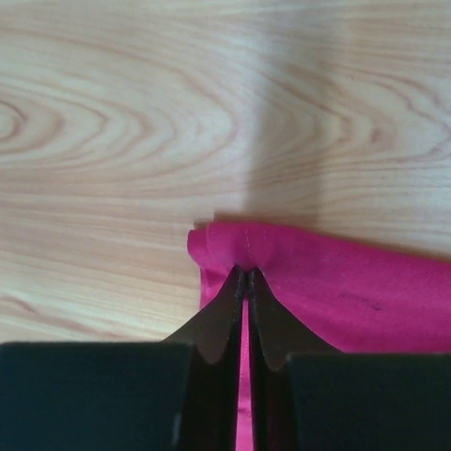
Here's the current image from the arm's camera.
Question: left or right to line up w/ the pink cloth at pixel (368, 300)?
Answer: Aligning the TCP with the pink cloth at pixel (368, 300) requires a shift to the right.

